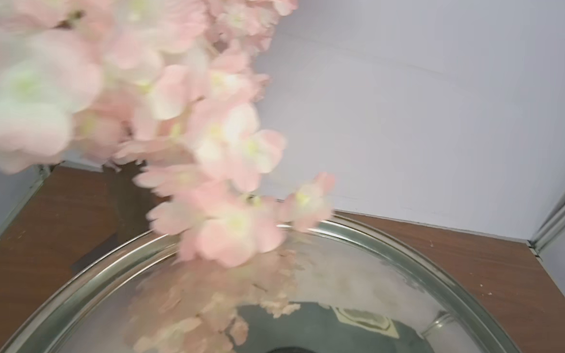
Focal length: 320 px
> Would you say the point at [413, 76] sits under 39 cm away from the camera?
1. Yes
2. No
2. No
